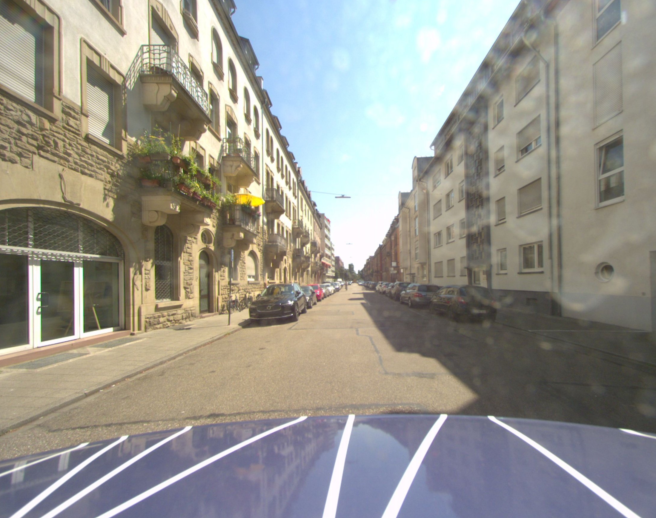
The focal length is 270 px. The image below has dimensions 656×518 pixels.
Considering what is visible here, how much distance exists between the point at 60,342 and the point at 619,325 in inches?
634

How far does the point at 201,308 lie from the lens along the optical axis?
1300cm

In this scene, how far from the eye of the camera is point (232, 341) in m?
8.65

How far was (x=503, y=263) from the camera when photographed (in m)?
14.6

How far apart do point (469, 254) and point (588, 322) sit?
9451mm

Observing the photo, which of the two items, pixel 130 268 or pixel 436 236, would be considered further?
pixel 436 236

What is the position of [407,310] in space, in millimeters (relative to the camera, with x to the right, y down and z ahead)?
(4600, 2950, 15080)

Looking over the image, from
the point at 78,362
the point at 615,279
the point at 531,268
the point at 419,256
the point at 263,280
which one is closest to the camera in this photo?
the point at 78,362

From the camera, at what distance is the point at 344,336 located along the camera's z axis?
326 inches

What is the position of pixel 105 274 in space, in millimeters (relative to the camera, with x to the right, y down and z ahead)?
(-6749, 515, 8997)

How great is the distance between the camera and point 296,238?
1408 inches

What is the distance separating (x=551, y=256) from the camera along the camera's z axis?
10458 mm

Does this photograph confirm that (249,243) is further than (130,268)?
Yes

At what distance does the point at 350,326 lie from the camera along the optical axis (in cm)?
986

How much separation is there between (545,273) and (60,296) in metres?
16.5

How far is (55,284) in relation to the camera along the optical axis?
9.08 m

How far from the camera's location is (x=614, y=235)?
7923 millimetres

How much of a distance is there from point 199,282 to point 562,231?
15.5 meters

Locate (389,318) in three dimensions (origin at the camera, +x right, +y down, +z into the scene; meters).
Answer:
(2.78, 2.66, 11.73)

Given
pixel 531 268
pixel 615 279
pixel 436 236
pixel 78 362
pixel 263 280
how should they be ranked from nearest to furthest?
pixel 78 362, pixel 615 279, pixel 531 268, pixel 263 280, pixel 436 236

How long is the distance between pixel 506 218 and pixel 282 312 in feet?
41.5

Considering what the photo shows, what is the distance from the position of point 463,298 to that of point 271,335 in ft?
23.6

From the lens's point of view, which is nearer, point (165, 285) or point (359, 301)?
point (165, 285)
